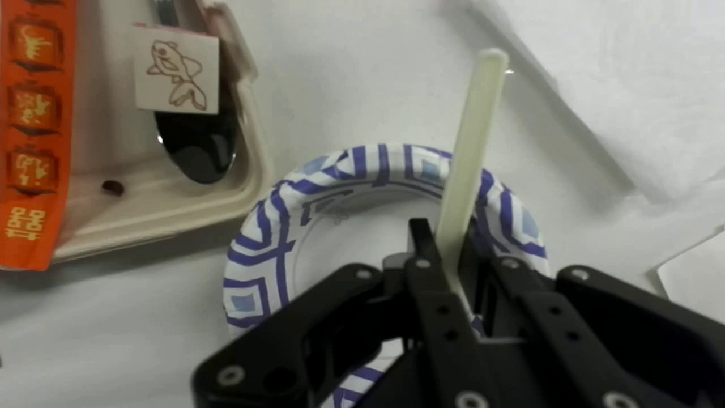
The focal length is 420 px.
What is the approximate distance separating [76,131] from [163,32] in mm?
84

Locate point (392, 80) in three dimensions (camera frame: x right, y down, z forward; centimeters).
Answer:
(1.3, -6.0, 20.0)

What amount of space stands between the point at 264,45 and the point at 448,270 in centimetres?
13.2

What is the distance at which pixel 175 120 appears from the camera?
176mm

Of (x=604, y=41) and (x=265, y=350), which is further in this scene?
(x=604, y=41)

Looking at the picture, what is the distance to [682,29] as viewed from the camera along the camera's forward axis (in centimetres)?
18.6

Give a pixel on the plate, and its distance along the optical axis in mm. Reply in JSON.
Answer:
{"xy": [371, 164], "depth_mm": 168}

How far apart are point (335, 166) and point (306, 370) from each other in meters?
0.095

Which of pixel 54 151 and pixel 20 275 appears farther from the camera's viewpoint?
pixel 20 275

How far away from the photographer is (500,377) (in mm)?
84

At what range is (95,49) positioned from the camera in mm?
190

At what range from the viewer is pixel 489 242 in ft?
0.670

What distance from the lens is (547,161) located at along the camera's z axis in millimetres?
213

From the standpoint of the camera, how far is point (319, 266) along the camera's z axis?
221 millimetres

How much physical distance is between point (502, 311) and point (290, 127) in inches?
5.33

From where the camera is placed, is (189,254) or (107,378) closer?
(189,254)

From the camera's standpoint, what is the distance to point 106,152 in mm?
204

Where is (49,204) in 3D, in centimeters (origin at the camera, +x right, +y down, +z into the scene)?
(-14.2, 0.0, 18.7)
